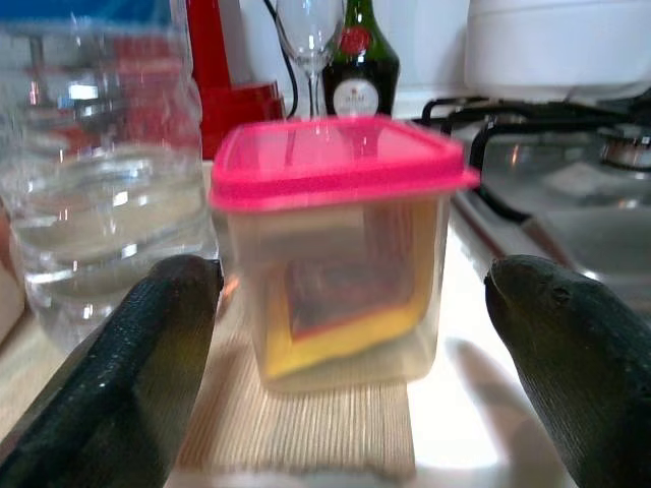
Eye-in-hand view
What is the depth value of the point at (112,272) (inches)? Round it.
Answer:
The camera is 5 inches from the point at (112,272).
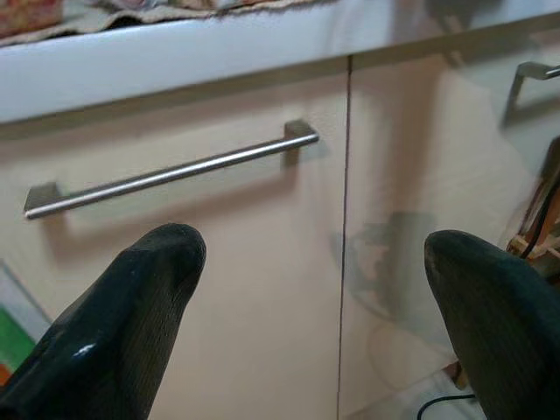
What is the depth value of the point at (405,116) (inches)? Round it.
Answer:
The camera is 13 inches from the point at (405,116).
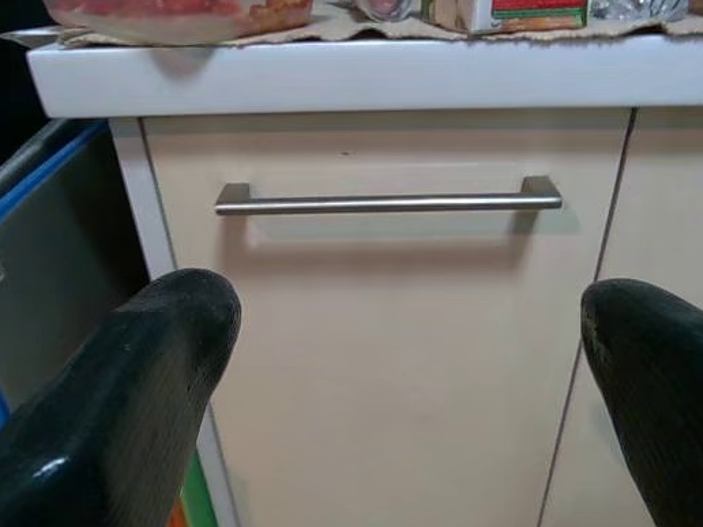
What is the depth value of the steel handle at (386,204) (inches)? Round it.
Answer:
The camera is 13 inches from the steel handle at (386,204).
